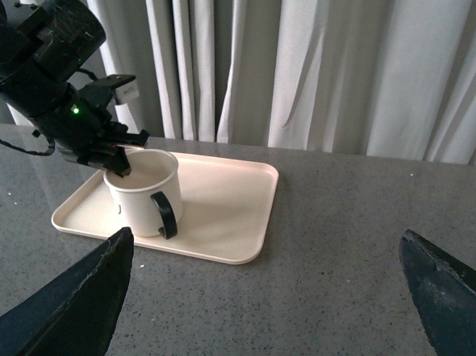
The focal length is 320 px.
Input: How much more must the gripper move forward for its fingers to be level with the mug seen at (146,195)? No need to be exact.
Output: about 238 mm
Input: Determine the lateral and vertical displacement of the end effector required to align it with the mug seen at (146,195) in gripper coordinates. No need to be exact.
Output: 121 mm to the left, 152 mm down
